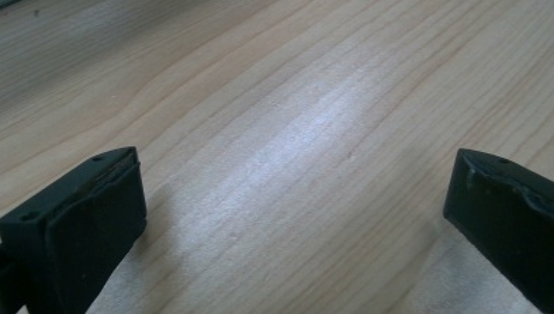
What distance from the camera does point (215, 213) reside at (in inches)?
4.06

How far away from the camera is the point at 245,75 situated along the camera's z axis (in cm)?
12.8

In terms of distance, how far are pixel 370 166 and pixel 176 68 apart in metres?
0.09

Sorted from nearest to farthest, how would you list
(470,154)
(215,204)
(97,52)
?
(470,154) < (215,204) < (97,52)

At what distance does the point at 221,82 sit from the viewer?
126mm

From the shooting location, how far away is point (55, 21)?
13.5 centimetres

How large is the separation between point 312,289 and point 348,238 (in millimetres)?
20

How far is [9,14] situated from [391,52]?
0.17 meters

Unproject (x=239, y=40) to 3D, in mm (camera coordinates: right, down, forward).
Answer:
(-16, -52, 135)

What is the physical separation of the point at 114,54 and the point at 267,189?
0.289 feet

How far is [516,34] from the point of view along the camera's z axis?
144mm

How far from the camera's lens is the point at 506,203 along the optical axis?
69 millimetres

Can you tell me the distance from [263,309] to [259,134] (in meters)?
0.06

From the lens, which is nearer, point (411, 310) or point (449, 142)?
point (411, 310)

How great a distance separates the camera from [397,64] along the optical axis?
5.27 inches

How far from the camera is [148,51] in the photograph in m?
0.13

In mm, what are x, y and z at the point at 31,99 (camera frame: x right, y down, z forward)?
(-96, -23, 118)

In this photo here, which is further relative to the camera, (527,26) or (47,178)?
(527,26)

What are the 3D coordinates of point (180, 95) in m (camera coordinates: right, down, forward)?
(-0.038, -0.025, 0.122)

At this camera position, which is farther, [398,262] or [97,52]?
[97,52]

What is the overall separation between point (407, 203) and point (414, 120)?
3.5 cm

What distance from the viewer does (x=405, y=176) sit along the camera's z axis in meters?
0.11

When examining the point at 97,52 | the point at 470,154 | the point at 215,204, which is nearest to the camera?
the point at 470,154
